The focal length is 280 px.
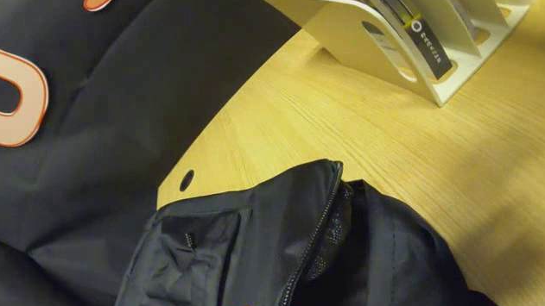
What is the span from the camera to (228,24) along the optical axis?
58.8 cm

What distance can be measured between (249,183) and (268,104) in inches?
7.76

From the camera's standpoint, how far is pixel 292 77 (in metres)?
0.532

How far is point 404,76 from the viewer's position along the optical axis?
0.904ft

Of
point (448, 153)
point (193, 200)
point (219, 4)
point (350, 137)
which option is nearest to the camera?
point (448, 153)

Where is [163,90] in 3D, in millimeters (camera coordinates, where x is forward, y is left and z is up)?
(623, 257, 181)

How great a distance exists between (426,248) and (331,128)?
0.776 ft

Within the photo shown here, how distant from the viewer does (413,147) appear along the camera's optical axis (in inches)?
10.12

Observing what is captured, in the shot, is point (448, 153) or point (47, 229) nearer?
point (448, 153)

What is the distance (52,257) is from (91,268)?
168 millimetres

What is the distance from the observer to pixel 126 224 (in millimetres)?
786

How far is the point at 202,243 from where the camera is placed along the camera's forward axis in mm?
329

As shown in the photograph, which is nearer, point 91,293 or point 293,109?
point 293,109

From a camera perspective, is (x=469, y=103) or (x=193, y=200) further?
(x=193, y=200)

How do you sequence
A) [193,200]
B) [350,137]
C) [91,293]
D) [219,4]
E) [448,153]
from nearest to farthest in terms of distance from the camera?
1. [448,153]
2. [350,137]
3. [193,200]
4. [219,4]
5. [91,293]

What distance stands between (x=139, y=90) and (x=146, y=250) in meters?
0.426

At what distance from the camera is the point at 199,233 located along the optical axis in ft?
1.141

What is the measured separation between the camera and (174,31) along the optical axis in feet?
1.789

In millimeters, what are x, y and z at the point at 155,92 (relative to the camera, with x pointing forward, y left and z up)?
(616, 277, 177)

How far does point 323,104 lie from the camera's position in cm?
40.6

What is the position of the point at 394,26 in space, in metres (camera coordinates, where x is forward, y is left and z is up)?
(0.224, -0.116, 0.145)

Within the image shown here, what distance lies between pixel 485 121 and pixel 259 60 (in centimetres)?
57.2

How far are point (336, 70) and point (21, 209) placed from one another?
3.133 ft
